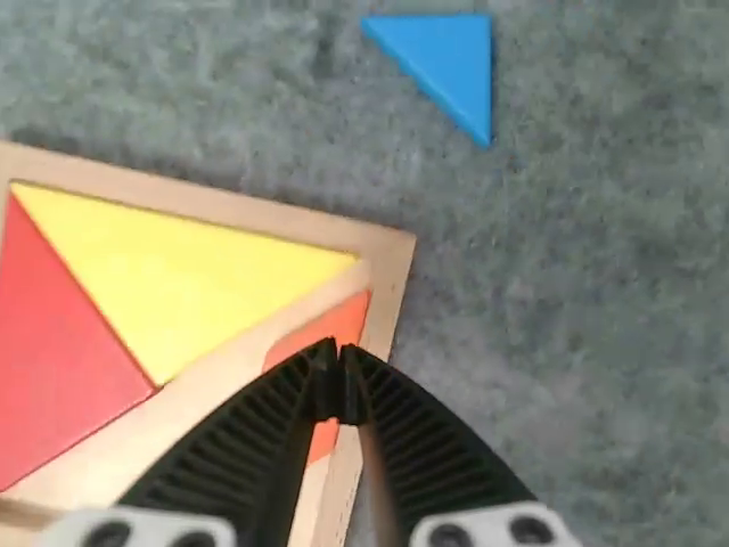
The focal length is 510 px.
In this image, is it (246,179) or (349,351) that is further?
(246,179)

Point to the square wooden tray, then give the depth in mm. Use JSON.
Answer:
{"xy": [393, 274], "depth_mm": 145}

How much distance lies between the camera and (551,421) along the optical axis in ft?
0.524

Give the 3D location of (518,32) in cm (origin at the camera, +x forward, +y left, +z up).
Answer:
(14.6, -4.0, 6.8)

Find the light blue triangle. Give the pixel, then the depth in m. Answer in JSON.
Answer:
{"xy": [443, 57], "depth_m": 0.138}

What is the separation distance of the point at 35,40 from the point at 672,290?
0.198 meters

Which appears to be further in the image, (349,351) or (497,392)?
(497,392)

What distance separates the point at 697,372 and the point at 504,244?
0.072 meters

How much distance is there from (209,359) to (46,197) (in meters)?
0.062

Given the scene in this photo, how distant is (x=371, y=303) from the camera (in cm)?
14.5

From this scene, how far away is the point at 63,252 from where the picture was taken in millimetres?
141

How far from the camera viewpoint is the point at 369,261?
0.144 m

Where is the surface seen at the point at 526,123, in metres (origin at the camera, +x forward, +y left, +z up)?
(0.149, -0.044, 0.043)

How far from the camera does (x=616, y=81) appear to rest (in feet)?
0.485

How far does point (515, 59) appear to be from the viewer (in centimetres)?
14.7

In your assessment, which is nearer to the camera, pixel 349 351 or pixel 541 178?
pixel 349 351

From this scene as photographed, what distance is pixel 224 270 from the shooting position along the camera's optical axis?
0.471 ft

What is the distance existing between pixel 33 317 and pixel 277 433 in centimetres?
9.3

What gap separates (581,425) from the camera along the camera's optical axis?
16.0 centimetres

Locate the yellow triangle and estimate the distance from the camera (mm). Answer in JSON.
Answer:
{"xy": [183, 268], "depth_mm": 143}
